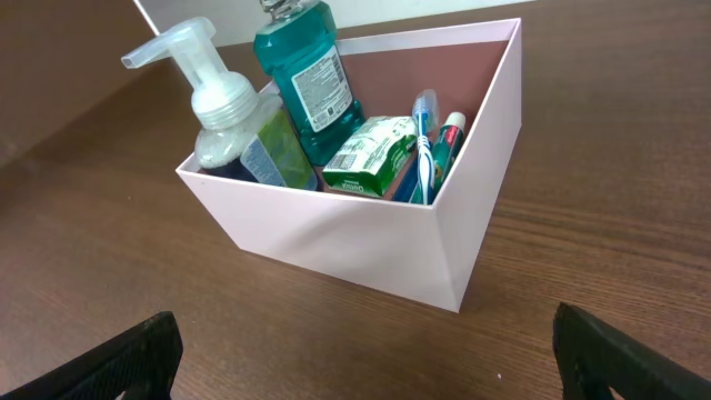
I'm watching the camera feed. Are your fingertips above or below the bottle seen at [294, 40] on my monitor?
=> below
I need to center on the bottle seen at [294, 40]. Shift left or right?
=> left
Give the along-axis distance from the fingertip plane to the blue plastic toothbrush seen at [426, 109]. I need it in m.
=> 0.241
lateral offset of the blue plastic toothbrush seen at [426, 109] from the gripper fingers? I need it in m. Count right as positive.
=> 0.061
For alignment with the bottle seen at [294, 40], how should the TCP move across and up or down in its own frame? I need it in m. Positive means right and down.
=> [-0.047, -0.067]
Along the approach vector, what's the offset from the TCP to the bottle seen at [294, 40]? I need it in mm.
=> 241
